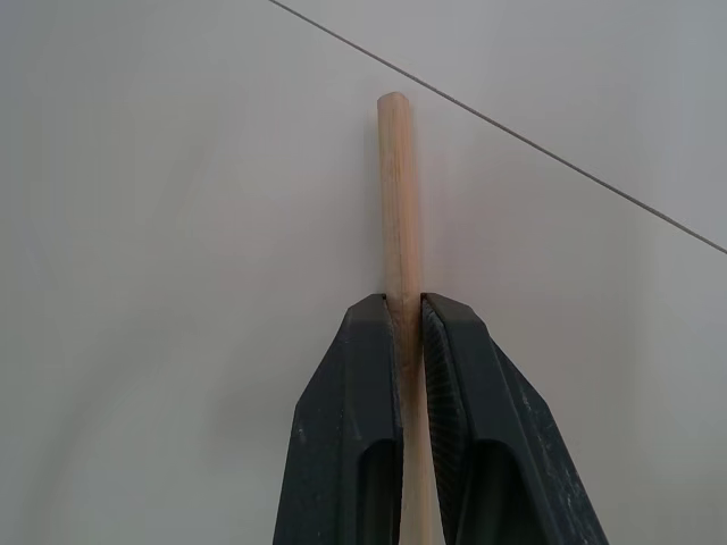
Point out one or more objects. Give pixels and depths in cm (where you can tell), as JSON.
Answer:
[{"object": "wooden chopsticks", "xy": [397, 193], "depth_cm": 9.8}, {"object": "table", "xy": [172, 172]}]

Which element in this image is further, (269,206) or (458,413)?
(269,206)

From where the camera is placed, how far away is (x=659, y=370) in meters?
0.110

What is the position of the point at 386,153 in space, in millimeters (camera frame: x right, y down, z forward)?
(5, -26, 99)

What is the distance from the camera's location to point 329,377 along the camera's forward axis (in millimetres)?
70

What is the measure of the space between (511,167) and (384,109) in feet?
0.129

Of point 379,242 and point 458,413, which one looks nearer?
point 458,413

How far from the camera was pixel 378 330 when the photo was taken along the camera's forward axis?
0.246 ft

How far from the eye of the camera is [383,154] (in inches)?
3.93

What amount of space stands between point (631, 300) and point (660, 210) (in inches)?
0.99

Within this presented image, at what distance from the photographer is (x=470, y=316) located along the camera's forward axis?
3.13 inches

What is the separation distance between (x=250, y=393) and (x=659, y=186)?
0.381 feet

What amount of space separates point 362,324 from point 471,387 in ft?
0.069

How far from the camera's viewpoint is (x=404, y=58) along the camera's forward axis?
0.410ft

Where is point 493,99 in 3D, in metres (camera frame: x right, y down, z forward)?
(0.035, -0.047, 0.120)

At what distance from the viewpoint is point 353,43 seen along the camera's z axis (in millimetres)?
129

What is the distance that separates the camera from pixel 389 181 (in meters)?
0.099
